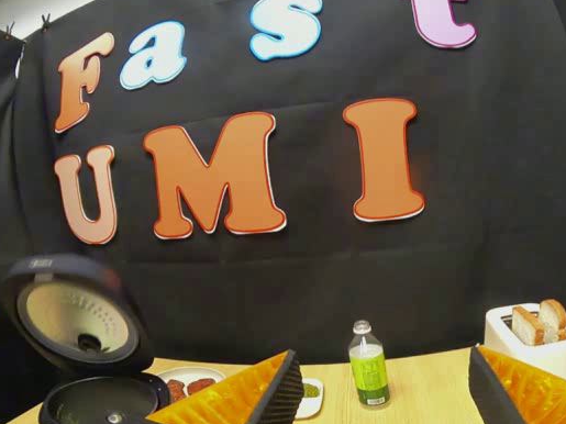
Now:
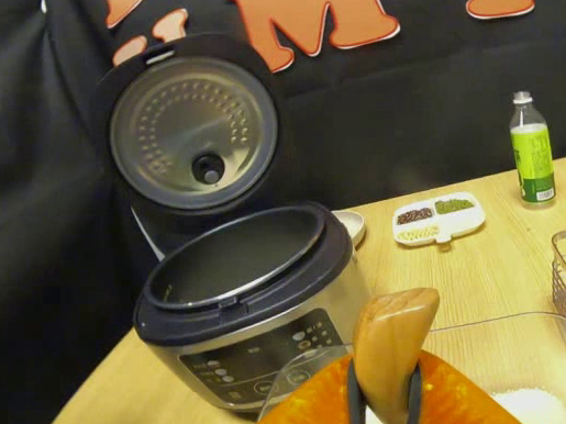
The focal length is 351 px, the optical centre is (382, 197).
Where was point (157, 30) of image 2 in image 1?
[90, 157]
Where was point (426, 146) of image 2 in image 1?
[296, 329]
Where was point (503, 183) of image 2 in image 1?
hidden
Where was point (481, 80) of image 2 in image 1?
[355, 281]
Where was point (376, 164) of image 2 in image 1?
[250, 335]
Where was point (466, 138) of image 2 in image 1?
[333, 328]
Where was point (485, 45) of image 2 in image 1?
[363, 248]
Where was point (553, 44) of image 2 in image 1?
[435, 246]
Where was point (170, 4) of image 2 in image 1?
[104, 135]
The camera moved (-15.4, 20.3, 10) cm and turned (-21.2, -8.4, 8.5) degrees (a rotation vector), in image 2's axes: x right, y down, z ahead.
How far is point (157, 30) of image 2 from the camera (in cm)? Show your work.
Same point in image 1: (90, 157)
Lens distortion: too large to triangulate
Depth: about 67.6 cm
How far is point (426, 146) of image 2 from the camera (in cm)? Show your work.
Same point in image 1: (296, 329)
Lens distortion: too large to triangulate
Depth: about 78.8 cm
